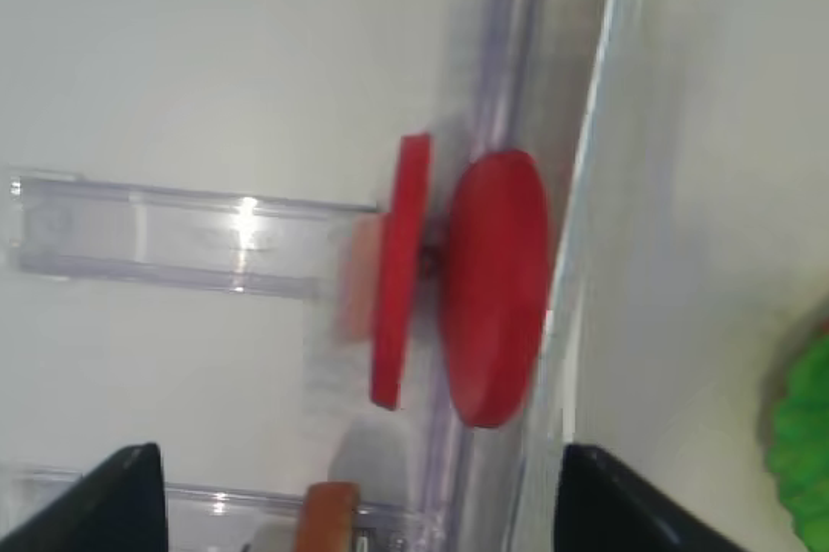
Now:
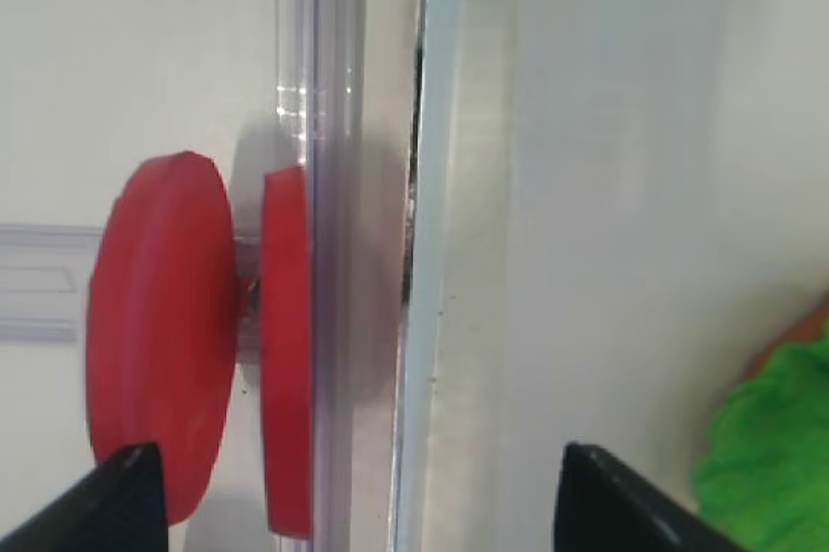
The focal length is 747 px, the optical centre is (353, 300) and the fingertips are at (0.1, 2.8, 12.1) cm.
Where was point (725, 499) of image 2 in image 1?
[794, 433]
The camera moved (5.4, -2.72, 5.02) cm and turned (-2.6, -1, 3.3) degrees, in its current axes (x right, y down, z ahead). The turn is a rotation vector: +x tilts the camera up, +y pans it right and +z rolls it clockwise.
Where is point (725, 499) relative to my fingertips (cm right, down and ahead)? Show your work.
Match in image 1: (794, 433)
Lens distortion: small
Corrected for the turn = (794, 433) rotated by (2.6, 1, -3.3) degrees = (815, 374)
Shift in y = 374 - 499 = -125 px
Pixels from centre = 374 - 300 = 74 px
Depth = (focal length * move down - pixels from centre * move ahead) / shift = (747 * (-2.72) - 74 * 5.02) / (-125) = (-2031.84 - 371.48) / (-125) = -2403.32 / (-125) = 19.2 cm
Right of the camera ~ 9.4 cm
Down from the camera ~ 5.0 cm
From the fingertips = (right, down, depth) - fingertips = (9.4, 5.0, 19.2) - (0.1, 2.8, 12.1) = (9.3, 2.2, 7.1) cm
Between the fingers? no
